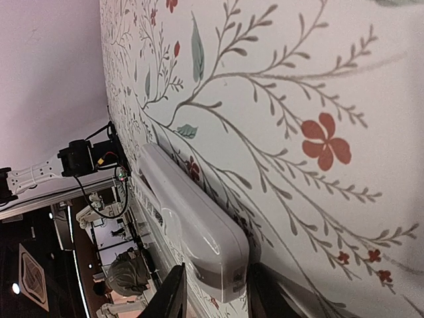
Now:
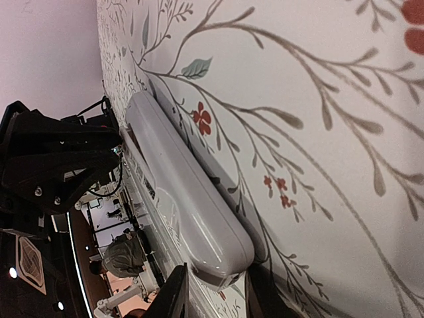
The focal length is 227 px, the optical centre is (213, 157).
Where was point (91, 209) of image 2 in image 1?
[95, 227]
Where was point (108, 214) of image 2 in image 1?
[112, 233]
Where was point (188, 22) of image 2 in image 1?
[180, 94]
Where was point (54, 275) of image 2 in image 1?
[57, 292]
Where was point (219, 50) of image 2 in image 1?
[202, 124]
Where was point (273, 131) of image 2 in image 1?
[236, 187]
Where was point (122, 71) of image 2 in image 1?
[128, 108]
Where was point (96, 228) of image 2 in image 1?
[100, 247]
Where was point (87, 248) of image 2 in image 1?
[90, 266]
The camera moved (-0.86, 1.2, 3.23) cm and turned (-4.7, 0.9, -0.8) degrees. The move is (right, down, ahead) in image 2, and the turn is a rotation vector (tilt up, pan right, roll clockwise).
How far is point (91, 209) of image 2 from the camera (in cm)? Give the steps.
Match in image 1: (95, 227)
Lens distortion: too large to triangulate
Estimated depth ≈ 375.4 cm
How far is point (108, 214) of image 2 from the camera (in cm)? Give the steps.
Match in image 1: (112, 233)
Lens distortion: too large to triangulate
Estimated depth ≈ 372.1 cm
